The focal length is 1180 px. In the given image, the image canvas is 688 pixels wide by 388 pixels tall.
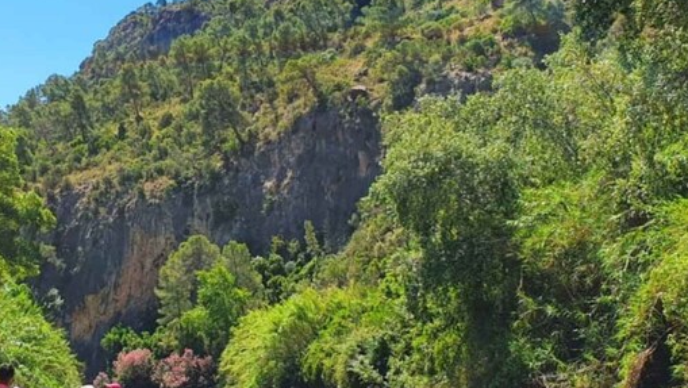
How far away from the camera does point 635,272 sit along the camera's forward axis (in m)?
27.3

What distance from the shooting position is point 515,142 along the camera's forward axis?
37.6 m

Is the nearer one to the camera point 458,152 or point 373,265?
point 458,152

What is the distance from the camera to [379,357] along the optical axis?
45047mm

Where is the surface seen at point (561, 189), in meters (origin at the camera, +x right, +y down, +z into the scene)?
(5.99, -0.11, 33.03)

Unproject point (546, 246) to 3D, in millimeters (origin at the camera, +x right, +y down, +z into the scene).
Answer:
(5352, 1400, 31610)

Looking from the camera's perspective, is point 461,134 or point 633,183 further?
point 461,134

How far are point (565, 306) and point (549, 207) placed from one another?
8.93 feet

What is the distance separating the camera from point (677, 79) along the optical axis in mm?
17402

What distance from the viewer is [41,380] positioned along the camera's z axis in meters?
33.9

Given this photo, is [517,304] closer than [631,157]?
No

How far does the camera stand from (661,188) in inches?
1084

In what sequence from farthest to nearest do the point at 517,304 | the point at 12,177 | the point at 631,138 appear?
the point at 12,177 > the point at 517,304 > the point at 631,138

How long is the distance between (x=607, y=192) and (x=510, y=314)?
5.17 metres

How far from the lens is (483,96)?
4109 centimetres

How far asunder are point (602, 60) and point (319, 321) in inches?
1026

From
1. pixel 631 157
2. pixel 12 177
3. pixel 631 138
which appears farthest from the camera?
pixel 12 177

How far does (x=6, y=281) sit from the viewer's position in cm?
4710

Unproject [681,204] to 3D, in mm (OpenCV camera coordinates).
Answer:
(6941, 227, 24748)

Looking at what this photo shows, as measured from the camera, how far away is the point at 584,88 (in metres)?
36.8

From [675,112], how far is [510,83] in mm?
21443

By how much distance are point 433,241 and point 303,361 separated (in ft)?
80.9

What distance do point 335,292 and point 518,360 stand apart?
27.1 metres
